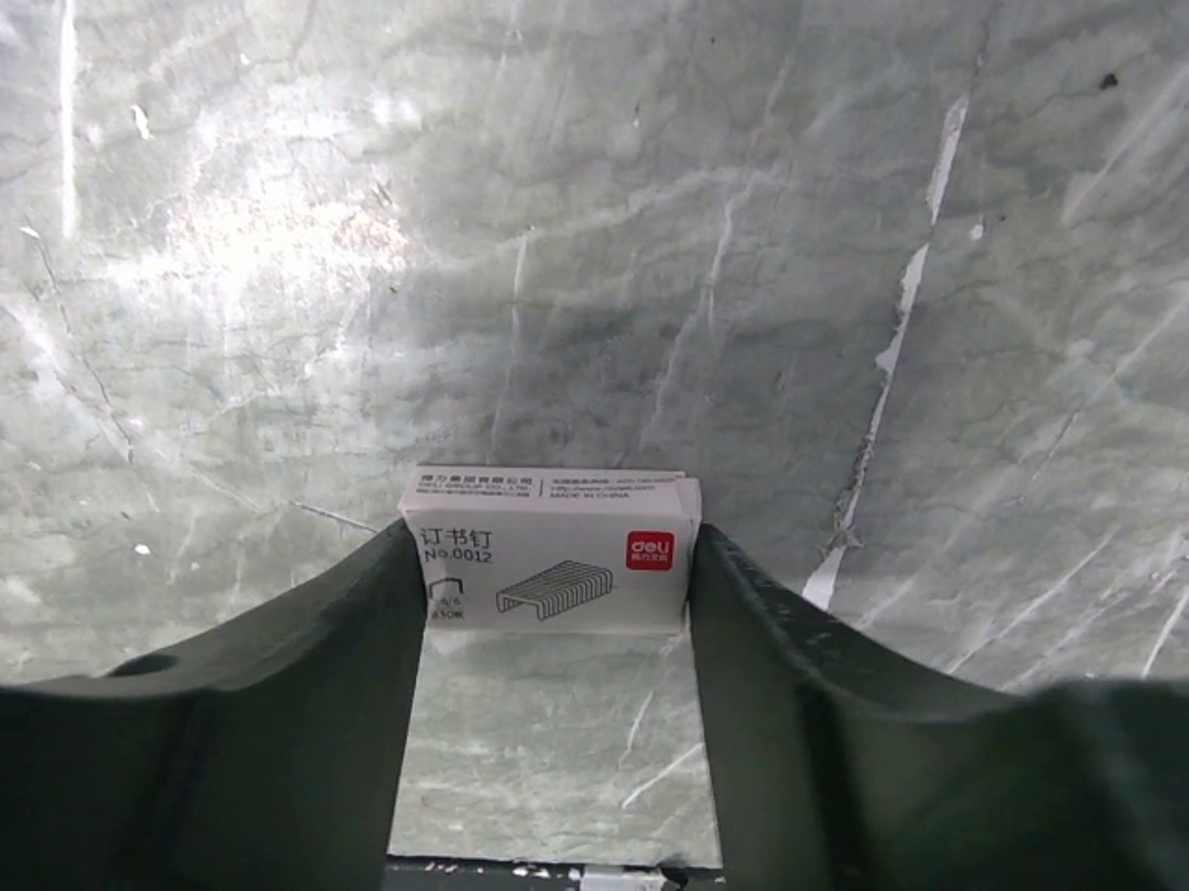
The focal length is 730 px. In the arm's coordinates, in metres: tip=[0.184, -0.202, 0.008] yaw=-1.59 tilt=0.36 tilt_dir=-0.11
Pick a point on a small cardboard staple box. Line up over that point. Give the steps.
Small cardboard staple box: pixel (526, 548)
Spot straight below the gripper: (563, 536)
Gap right in the image ≈ -0.006 m
Gap up in the image ≈ 0.008 m
Image right, in the arm's axes = (cos(yaw), sin(yaw)) = (cos(-1.59), sin(-1.59)) = (-0.019, -1.000)
Image up, in the arm's axes = (-sin(yaw), cos(yaw)) = (1.000, -0.019)
Move = gap right * image right + gap up * image up = -0.006 * (-0.019, -1.000) + 0.008 * (1.000, -0.019) = (0.008, 0.006) m
New position = tip + move = (0.184, -0.202) + (0.008, 0.006) = (0.192, -0.196) m
Distance to move = sqrt(0.008^2 + 0.006^2) = 0.010 m
Already lined up (within 0.02 m)? 0.010 < 0.02, so yes
